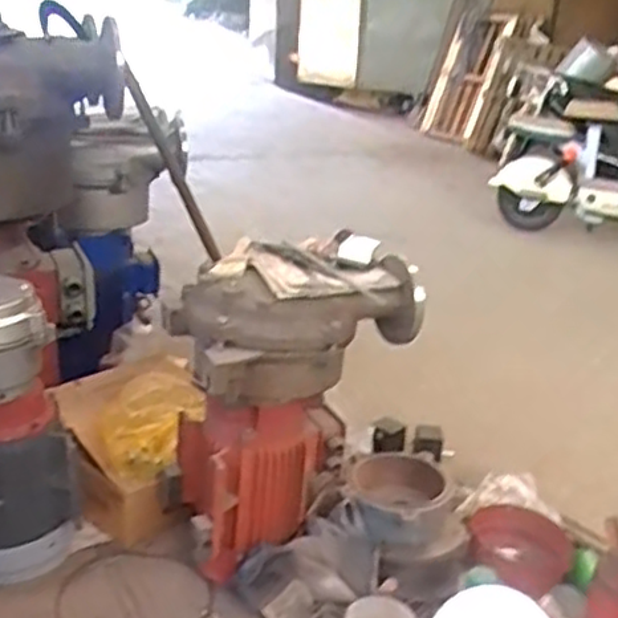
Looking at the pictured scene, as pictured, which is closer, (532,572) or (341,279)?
(341,279)

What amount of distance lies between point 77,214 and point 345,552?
1.034m

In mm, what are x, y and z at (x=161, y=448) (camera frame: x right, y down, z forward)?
(-298, 282, 1670)

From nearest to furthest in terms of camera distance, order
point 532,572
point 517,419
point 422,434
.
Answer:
point 532,572
point 422,434
point 517,419

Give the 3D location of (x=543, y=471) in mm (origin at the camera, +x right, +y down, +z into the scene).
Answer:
(603, 419, 2148)

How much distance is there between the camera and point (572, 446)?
2.280 metres

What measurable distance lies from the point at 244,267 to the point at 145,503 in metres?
0.556

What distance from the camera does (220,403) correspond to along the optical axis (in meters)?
1.421

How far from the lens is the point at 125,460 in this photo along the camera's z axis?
5.368ft

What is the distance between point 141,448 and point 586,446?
4.159ft

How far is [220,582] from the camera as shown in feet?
4.952

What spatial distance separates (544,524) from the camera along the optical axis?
1.681 meters

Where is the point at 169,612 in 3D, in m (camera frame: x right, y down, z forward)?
(-0.251, 0.543, 1.483)

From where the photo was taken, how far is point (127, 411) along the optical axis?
164.2 centimetres

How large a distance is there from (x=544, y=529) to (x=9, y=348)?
1.077 meters

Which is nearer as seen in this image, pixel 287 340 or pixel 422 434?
pixel 287 340

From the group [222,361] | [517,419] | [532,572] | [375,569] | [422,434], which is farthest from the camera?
[517,419]

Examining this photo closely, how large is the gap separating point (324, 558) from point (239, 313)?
497 mm

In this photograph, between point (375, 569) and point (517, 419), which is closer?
point (375, 569)

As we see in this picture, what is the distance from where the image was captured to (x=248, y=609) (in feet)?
4.809

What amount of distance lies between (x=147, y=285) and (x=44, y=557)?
0.871m

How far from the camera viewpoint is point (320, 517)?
62.70 inches

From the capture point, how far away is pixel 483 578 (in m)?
1.479
